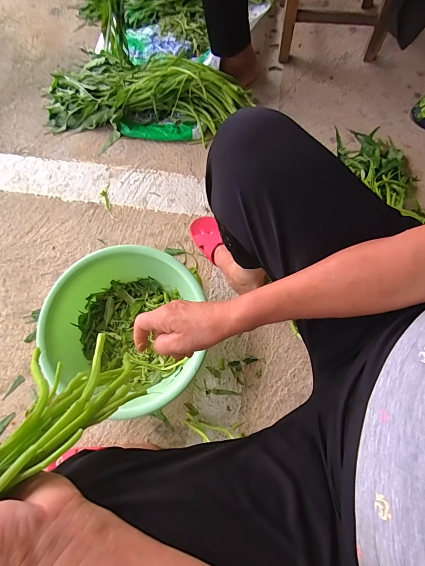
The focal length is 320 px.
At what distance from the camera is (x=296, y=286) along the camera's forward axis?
12.92 inches

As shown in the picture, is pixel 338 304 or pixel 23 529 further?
pixel 338 304

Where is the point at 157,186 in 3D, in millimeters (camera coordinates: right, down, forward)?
(-148, -260, 855)

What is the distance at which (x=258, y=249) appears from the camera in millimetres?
403

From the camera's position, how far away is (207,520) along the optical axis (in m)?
0.28

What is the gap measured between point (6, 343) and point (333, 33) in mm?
1269

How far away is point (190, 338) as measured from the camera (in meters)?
0.35

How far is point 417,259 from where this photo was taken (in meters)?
0.29

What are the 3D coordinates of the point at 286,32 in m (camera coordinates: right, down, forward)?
(0.199, -0.674, 0.857)

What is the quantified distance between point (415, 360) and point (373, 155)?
770 mm

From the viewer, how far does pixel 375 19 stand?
839 mm

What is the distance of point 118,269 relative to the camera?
28.79 inches

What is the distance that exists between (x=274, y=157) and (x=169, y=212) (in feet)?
1.67

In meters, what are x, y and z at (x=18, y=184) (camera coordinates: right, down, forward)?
(-0.522, -0.265, 0.854)

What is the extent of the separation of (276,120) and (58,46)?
0.94 m

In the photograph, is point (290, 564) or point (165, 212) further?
point (165, 212)

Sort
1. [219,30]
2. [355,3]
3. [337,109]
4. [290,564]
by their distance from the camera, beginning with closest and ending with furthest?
[290,564] < [219,30] < [337,109] < [355,3]

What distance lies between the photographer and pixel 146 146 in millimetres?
885

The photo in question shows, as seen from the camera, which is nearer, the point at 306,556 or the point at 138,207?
the point at 306,556

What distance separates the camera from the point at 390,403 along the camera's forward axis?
0.27m

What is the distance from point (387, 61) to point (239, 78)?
1.497ft

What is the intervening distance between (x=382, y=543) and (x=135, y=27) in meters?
1.25

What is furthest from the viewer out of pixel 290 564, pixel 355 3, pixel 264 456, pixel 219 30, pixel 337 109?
pixel 355 3
